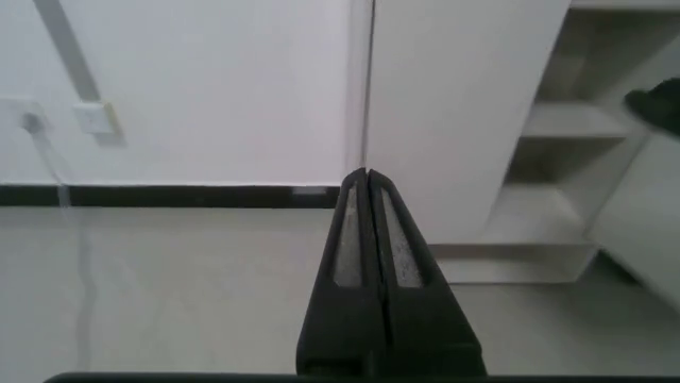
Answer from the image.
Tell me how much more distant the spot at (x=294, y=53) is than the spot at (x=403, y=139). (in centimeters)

16.0 centimeters

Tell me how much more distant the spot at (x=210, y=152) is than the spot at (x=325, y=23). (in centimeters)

14.5 centimeters

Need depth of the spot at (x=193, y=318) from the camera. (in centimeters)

65.4 centimeters

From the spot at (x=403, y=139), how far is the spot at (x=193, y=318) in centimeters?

50.6 centimeters

